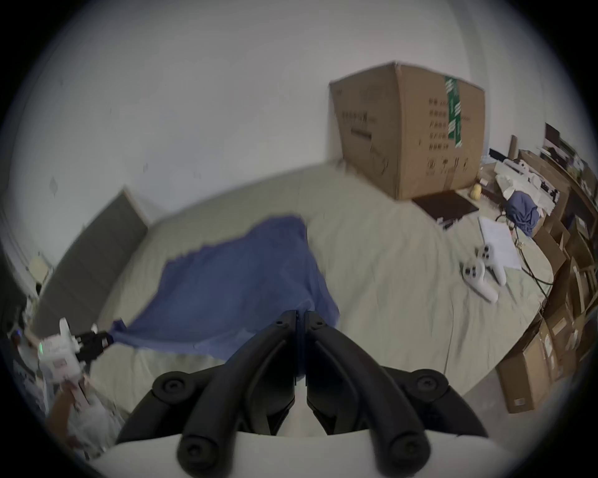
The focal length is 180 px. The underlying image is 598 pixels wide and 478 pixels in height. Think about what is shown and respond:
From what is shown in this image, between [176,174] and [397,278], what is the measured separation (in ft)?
4.131

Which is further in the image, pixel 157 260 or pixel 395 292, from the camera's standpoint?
pixel 157 260

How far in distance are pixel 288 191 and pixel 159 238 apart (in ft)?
2.272

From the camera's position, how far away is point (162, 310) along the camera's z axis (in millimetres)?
384

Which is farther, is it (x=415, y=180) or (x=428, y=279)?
(x=415, y=180)

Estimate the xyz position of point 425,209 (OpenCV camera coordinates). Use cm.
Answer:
(43.8, -10.4, 50.4)

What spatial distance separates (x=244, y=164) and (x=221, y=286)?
81.3 cm

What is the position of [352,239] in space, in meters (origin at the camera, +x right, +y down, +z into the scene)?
(0.148, 0.001, 0.472)

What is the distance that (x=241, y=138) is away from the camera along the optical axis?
87.3cm

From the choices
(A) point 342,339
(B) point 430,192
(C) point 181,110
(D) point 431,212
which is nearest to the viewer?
(A) point 342,339

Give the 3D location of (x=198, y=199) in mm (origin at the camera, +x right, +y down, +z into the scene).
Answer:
(-613, -247, 964)

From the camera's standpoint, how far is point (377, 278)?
371 millimetres

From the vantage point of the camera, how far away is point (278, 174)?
934mm

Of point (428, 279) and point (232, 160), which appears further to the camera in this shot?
point (232, 160)

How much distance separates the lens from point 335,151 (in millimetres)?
1008

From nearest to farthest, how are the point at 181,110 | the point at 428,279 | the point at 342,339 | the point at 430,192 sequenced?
the point at 342,339 < the point at 428,279 < the point at 430,192 < the point at 181,110

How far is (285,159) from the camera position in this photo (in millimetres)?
1000

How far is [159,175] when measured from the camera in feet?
2.903

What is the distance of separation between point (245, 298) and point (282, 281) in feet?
0.314

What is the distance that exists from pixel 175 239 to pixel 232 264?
1.447ft

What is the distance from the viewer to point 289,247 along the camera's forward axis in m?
0.450

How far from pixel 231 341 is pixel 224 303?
99mm

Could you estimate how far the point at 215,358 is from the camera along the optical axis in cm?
29.1
